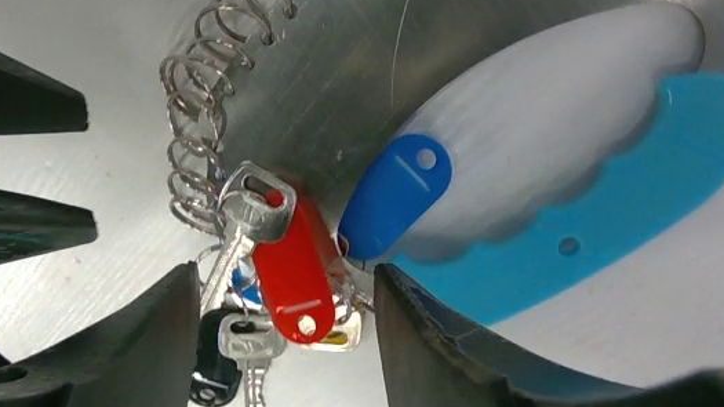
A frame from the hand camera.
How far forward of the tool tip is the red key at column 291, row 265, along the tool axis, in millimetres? 11 millimetres
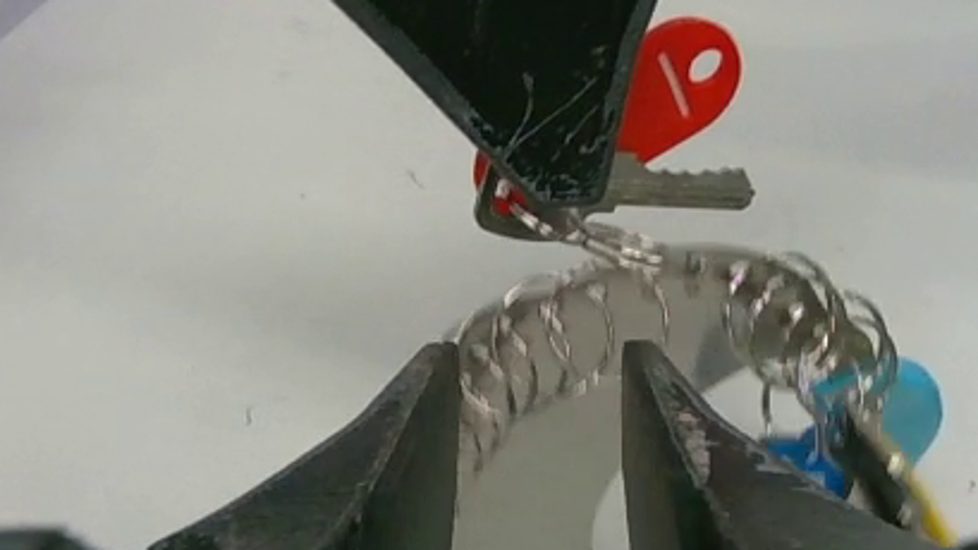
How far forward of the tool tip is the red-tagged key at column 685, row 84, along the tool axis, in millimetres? 37 millimetres
